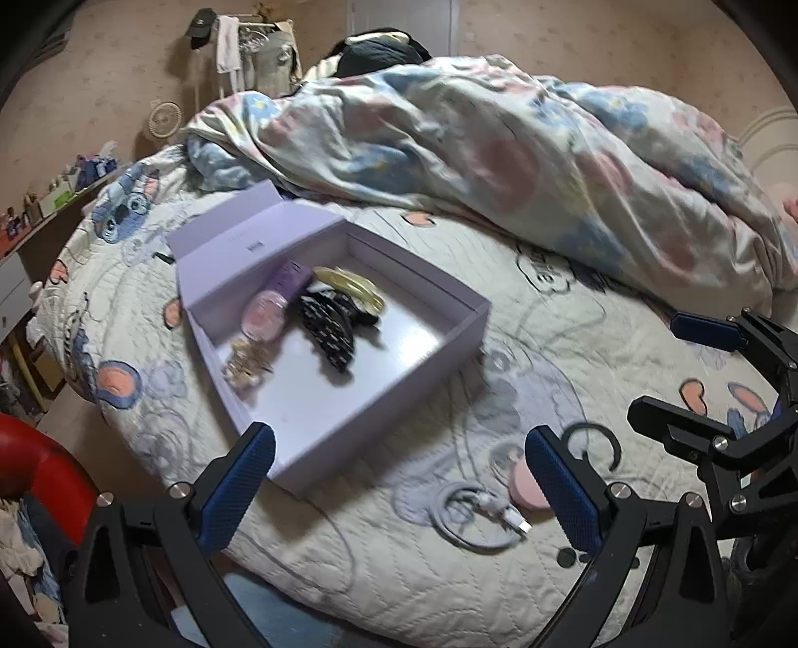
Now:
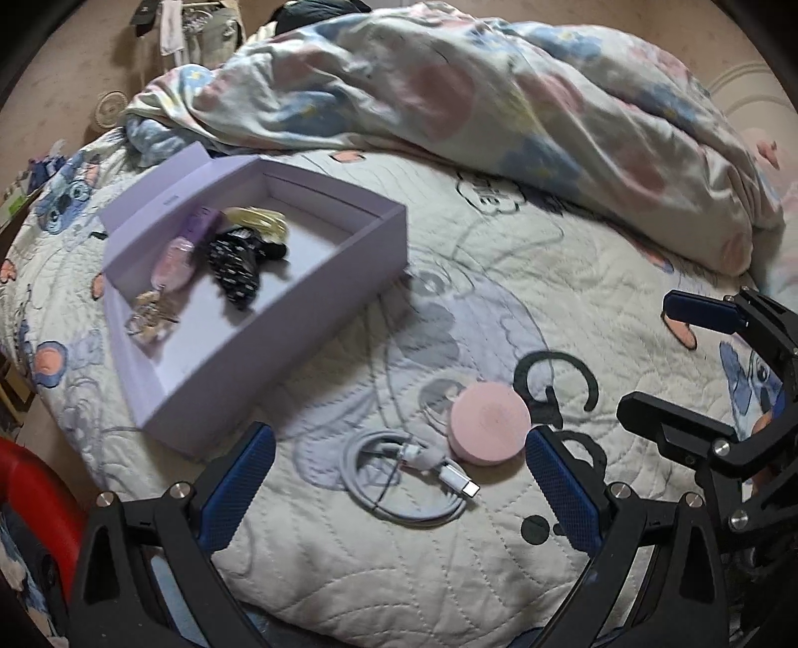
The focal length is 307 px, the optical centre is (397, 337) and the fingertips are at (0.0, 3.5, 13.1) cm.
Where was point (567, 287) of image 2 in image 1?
[605, 365]
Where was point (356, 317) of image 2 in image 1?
[442, 389]
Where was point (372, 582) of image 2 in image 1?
[449, 594]
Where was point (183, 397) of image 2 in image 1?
[312, 455]
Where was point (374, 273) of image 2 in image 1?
[461, 357]
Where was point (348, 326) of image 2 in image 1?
[436, 396]
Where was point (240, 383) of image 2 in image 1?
[355, 442]
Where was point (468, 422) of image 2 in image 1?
[527, 478]
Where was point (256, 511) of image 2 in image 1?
[358, 542]
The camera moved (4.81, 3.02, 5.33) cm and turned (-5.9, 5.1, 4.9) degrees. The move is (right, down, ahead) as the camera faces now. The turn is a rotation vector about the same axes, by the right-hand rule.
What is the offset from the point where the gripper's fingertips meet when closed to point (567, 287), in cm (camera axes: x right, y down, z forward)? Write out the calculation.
Match in image 1: (605, 365)
Lens distortion: too large to triangulate
Depth: about 26.1 cm
Right of the camera: about 16.4 cm
Down from the camera: about -4.8 cm
From the fingertips = (right, down, depth) - fingertips = (16.4, -4.8, 26.1) - (0.0, 3.5, 13.1) = (16.4, -8.3, 13.0) cm
If I closed now, would that point be between the fingertips? no
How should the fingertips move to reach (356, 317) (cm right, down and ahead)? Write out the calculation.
Match in image 1: (442, 389)
Lens distortion: small
With the camera's turn undone = (442, 389) rotated by (5.9, -5.1, -4.9) degrees = (417, 354)
Disparity in x = 417 - 356 = 61 px
Pixels from centre = 417 - 397 = 20 px
Depth = (focal length * move right - pixels from centre * move ahead) / disparity = (307 * 4.81 - 20 * 5.33) / 61 = (1476.67 - 106.6) / 61 = 1370.07 / 61 = 22.5 cm
Right of the camera = (x - centre x) * depth / focal length = (356 - 397) * 22.5 / 307 = -3.0 cm
Down from the camera = (y - centre y) * depth / focal length = (317 - 337) * 22.5 / 307 = -1.5 cm
From the fingertips = (right, down, depth) - fingertips = (-3.0, -1.5, 22.5) - (0.0, 3.5, 13.1) = (-3.0, -5.0, 9.4) cm
If I closed now, would that point be between the fingertips? no
